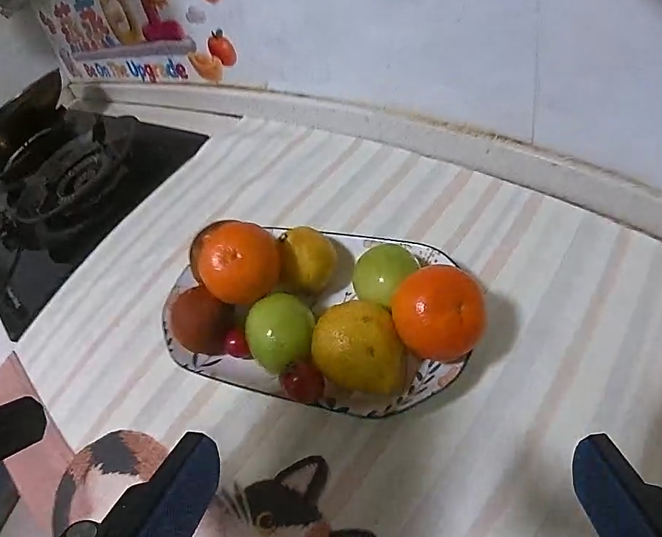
In camera coordinates, the spot at x=322, y=175 has a depth of 518 millimeters.
In camera coordinates, the filled fruit plate seen at x=431, y=386 has a depth of 300 millimeters.
In camera coordinates, the spot at x=185, y=334 has a depth of 354 millimeters.
In camera coordinates, the spot at x=118, y=192 has a depth of 623 millimeters.
In camera coordinates, the spot at x=562, y=416 has a depth of 279 millimeters.
In camera coordinates, the spot at x=510, y=385 has a depth of 306 millimeters.
